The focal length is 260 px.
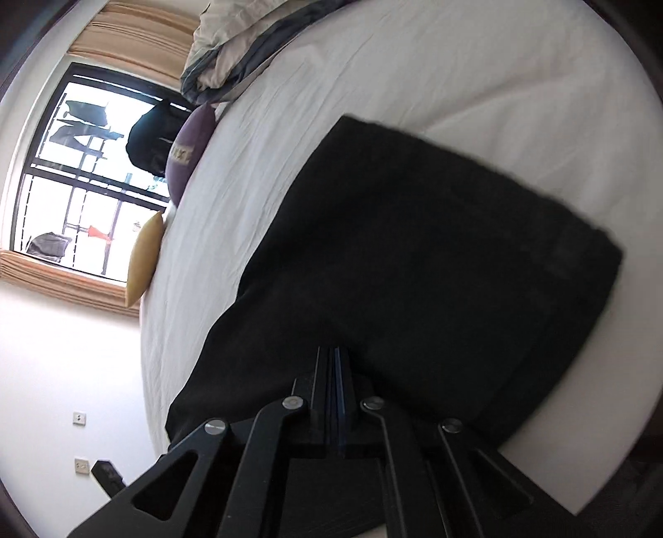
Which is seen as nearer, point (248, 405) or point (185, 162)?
point (248, 405)

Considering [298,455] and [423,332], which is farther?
[423,332]

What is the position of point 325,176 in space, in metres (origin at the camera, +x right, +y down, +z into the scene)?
(-0.004, -0.070, 0.151)

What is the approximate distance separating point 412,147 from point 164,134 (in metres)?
2.07

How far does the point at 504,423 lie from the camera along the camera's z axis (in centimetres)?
6.9

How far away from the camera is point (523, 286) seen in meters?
0.08

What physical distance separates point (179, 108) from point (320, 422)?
230.4cm

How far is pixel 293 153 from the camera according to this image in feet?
0.74

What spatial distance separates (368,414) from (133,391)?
1.70 meters

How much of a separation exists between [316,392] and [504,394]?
7.2cm

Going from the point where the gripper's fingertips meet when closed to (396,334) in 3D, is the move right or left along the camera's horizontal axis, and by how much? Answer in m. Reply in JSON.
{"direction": "right", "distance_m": 0.028}

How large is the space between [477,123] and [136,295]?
1.09m

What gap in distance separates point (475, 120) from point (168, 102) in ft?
7.52

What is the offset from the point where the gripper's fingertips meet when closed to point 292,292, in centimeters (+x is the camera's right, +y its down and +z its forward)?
(-2.5, -3.3, 3.1)

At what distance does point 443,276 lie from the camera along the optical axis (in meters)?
0.10

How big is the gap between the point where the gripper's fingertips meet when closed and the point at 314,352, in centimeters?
1.6

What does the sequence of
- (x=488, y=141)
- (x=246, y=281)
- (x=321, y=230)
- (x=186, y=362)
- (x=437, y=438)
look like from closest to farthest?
(x=437, y=438) < (x=488, y=141) < (x=321, y=230) < (x=246, y=281) < (x=186, y=362)

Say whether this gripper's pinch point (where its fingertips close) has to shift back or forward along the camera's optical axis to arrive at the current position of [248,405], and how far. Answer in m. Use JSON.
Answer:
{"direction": "forward", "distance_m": 0.031}

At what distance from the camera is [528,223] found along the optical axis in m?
0.08

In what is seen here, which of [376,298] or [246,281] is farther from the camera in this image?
[246,281]

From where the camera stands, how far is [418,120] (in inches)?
5.09

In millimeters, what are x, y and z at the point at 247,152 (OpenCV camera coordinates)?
(-126, -204, 333)

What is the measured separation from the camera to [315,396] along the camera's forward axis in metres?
0.09

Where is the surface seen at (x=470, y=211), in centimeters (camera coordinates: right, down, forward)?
(6.2, -3.3, 9.7)

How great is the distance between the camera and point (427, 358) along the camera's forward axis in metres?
0.10

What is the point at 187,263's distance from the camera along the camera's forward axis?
403 millimetres

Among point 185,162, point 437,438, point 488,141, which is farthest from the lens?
point 185,162
